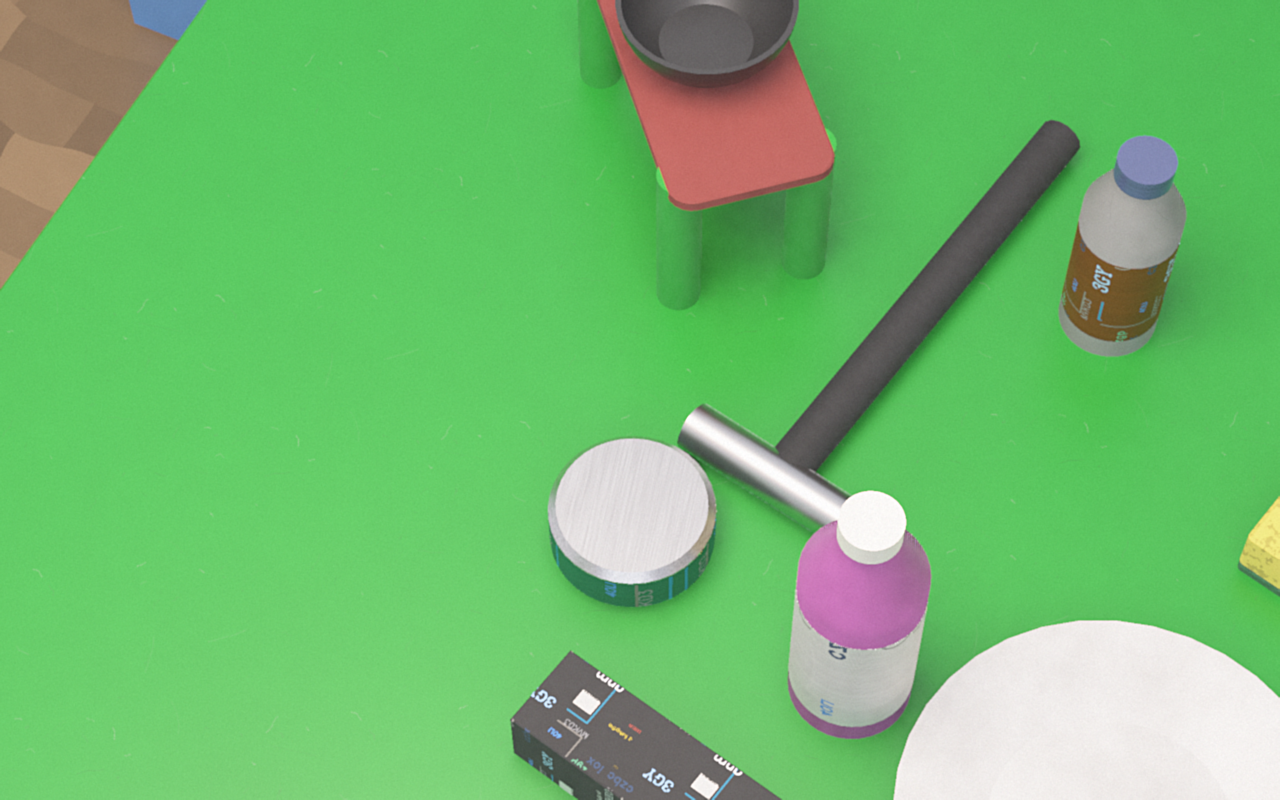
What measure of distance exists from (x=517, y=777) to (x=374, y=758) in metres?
0.07

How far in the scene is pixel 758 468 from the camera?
1.41 meters

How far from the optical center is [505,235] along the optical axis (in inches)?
59.78

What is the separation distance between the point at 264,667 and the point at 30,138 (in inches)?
53.75

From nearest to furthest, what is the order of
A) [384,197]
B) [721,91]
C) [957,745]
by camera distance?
[957,745]
[721,91]
[384,197]

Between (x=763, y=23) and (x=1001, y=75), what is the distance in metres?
0.19

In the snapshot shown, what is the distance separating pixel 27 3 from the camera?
2719mm

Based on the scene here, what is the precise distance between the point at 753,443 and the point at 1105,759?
23.9 cm

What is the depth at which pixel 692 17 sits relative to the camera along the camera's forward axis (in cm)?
145.2

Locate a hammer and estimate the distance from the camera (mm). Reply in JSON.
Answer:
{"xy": [878, 353], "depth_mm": 1448}

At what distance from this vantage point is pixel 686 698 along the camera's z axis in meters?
1.37

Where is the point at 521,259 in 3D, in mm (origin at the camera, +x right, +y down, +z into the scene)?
(-65, -77, 1510)

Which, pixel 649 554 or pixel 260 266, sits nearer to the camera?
pixel 649 554

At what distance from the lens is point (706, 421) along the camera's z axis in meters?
1.43

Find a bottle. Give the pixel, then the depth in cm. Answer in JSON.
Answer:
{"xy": [1124, 251], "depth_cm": 139.2}

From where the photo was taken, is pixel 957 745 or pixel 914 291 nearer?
pixel 957 745

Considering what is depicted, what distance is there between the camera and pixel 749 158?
1.41m

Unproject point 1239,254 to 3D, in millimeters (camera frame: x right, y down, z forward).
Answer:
(328, -80, 1509)

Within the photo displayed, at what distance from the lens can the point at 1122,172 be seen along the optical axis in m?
1.36
